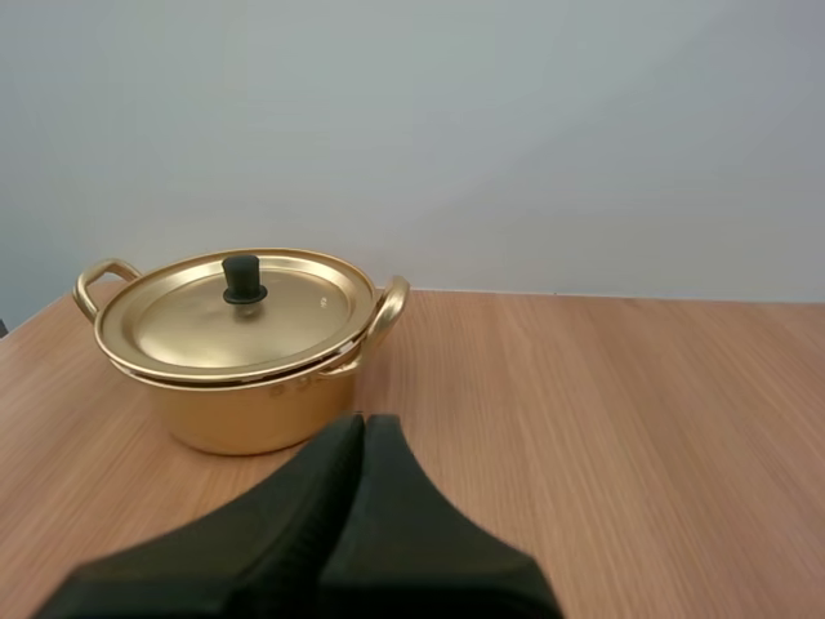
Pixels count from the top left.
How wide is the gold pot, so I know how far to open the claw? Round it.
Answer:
6 in
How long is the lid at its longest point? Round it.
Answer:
6 in
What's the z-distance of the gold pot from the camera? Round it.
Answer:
11 in
